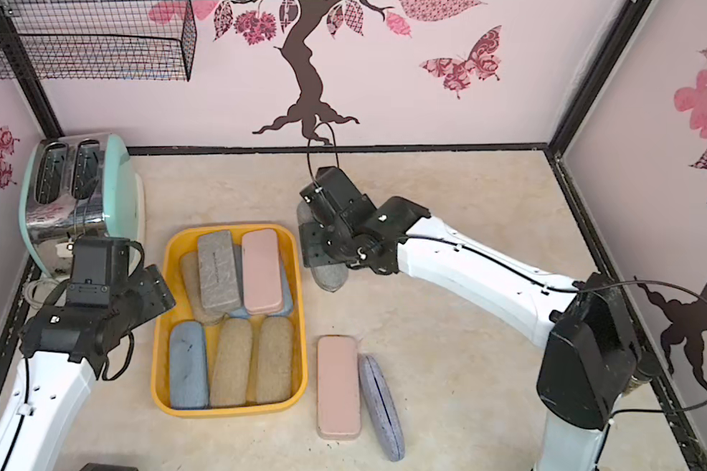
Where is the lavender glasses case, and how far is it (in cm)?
(378, 396), 81.2 cm
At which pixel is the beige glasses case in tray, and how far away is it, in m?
(272, 361), 0.868 m
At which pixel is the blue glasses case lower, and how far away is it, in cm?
(239, 312), 92.7 cm
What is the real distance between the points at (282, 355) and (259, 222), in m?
0.321
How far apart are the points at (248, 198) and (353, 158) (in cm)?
27.2
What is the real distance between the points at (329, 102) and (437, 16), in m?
0.297
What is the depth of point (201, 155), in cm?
123.9
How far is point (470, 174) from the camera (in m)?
1.190
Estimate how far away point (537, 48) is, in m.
1.106
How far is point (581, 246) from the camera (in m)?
1.075
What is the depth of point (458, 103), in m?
1.202
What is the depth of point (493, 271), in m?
0.530
